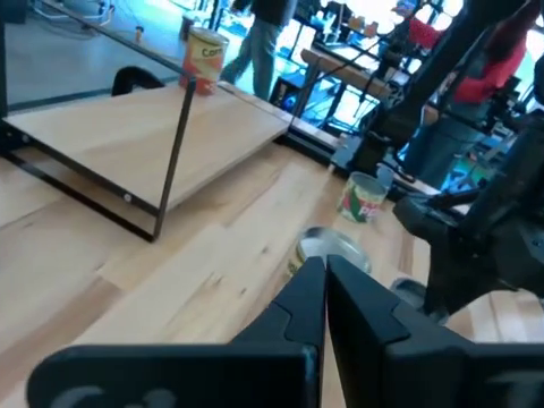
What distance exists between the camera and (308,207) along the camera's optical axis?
56.6cm

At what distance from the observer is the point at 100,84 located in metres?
2.698

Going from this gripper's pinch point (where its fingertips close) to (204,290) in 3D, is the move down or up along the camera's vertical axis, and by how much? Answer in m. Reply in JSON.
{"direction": "down", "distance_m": 0.064}

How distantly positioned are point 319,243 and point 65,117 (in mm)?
334

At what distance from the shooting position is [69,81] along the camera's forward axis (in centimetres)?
256.8

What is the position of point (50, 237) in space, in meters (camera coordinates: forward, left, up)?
(0.348, 0.205, -0.031)

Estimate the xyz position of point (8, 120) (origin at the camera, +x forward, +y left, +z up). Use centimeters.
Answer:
(39.4, 27.4, 8.7)

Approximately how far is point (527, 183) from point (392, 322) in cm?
31.5

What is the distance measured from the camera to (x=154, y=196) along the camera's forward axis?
1.236 ft

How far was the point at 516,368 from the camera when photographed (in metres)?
0.034

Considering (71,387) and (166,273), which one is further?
(166,273)

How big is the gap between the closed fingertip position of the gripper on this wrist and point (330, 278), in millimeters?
20

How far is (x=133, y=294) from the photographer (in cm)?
32.9

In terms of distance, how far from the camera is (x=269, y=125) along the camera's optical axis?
2.182ft

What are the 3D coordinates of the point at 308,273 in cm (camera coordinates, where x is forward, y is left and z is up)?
(9.1, -0.9, -1.7)

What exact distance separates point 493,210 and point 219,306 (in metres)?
0.269

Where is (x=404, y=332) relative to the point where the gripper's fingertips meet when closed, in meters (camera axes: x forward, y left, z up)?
(-0.048, -0.007, -0.001)

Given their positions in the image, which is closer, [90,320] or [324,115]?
[90,320]

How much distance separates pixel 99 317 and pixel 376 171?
0.558 meters

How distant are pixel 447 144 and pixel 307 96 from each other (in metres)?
0.817

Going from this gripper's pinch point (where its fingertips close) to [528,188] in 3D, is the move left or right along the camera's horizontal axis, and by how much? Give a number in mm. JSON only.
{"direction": "right", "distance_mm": 207}

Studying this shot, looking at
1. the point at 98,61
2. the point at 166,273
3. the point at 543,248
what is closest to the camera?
the point at 543,248

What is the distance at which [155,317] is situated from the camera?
1.042 feet

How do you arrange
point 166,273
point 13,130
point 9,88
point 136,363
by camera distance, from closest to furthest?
1. point 136,363
2. point 166,273
3. point 13,130
4. point 9,88

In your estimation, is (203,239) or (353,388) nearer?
(353,388)

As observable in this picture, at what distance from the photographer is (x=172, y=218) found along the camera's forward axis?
1.420 feet

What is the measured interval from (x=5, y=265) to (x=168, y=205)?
142 millimetres
